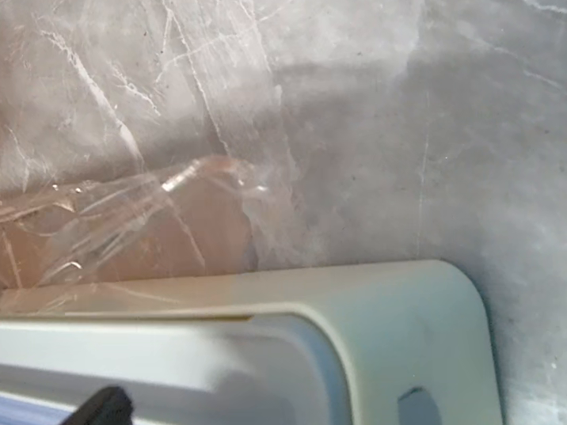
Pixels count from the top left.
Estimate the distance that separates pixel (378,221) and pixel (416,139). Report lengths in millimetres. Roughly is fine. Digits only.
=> 27
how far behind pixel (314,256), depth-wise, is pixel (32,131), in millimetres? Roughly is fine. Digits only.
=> 149
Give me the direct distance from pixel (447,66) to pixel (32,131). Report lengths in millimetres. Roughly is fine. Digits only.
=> 264
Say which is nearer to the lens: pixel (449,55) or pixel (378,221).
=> pixel (449,55)
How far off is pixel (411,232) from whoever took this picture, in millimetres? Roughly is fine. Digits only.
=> 154
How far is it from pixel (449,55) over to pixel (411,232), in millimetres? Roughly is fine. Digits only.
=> 49
